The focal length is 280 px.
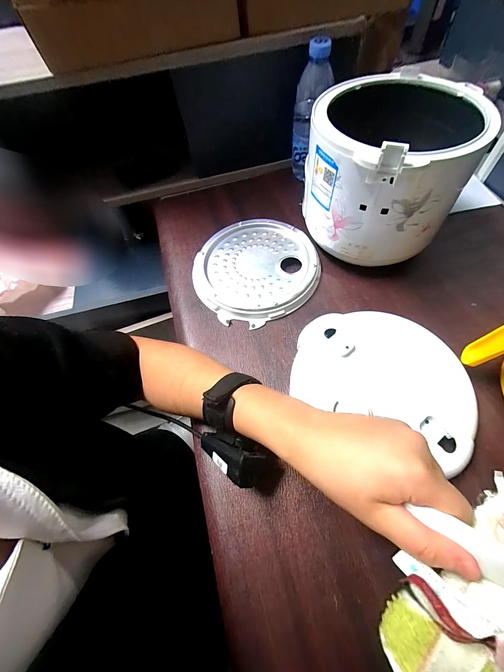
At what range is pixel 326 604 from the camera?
254 millimetres

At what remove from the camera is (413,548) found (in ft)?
0.536

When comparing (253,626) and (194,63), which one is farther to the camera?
(194,63)

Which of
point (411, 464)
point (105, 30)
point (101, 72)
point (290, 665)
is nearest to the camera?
point (411, 464)

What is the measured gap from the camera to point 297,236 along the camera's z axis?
1.485 feet

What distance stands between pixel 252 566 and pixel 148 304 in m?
0.491

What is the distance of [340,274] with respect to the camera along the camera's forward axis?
0.426 metres

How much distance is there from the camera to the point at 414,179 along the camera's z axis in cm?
27.7

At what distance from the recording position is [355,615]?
246 mm

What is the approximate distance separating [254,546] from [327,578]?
0.235 ft

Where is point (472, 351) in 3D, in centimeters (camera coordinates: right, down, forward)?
(26.2, 1.6, 31.5)

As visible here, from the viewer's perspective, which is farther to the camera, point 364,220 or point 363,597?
point 364,220

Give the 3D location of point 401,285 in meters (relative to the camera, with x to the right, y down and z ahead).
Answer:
(0.228, -0.080, 0.405)

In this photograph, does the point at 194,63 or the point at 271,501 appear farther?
the point at 194,63

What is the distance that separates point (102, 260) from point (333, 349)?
2.059 ft

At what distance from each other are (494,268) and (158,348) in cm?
50.4

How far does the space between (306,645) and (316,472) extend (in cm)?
17.0

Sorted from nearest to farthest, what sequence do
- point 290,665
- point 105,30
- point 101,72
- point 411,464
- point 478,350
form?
point 411,464
point 290,665
point 478,350
point 105,30
point 101,72

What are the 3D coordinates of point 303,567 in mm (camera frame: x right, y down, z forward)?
(49, 216, 267)

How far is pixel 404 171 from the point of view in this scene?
267 mm

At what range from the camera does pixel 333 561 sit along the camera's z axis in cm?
26.7

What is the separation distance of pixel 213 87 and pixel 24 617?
67.9 cm

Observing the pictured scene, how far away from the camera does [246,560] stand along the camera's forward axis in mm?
274
